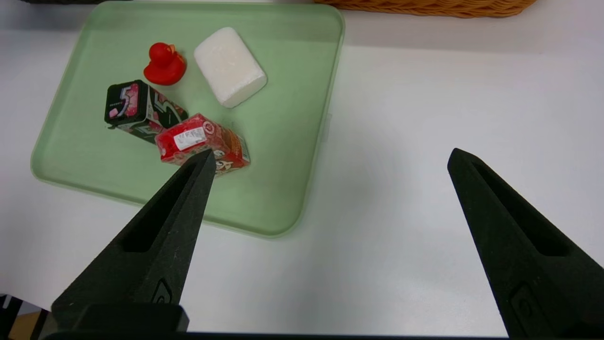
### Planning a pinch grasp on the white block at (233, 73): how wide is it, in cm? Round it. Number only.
6

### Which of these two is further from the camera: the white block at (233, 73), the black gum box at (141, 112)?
white block

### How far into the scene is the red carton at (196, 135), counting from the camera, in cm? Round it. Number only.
25

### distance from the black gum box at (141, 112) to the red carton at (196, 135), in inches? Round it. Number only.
3

